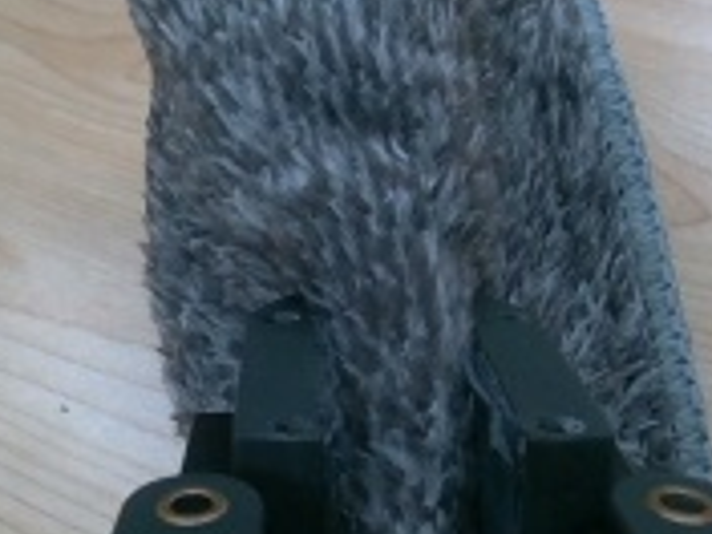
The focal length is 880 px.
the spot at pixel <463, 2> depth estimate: 10.1 centimeters
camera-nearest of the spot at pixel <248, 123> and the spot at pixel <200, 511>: the spot at pixel <200, 511>
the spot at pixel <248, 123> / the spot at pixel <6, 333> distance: 10.0 centimeters
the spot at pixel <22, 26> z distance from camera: 22.0 centimeters
